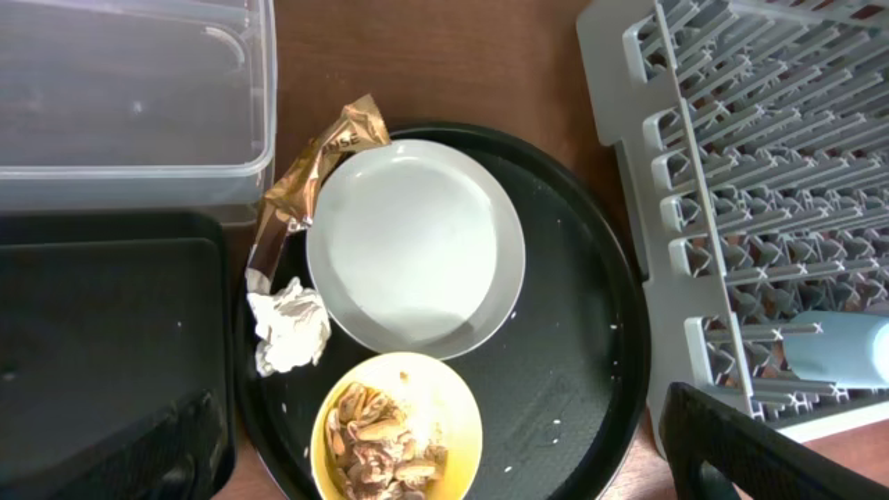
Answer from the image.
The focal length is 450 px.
In order to be centred horizontally, the white tissue seen at (288, 311) would have to be shifted to the right.
The gripper backs away from the plate seen at (414, 249) by moving to the right.
Vertical direction in the photo, the bowl seen at (399, 372) to the gold-brown wrapper seen at (356, 134): up.
Vertical direction in the photo, the gold-brown wrapper seen at (356, 134) to the white tissue seen at (288, 311): down.
In the image, the sideways direction away from the bowl seen at (399, 372) for the gripper is right.
In this shot, the vertical image direction of the plate seen at (414, 249) with respect to the gold-brown wrapper seen at (356, 134) is down.
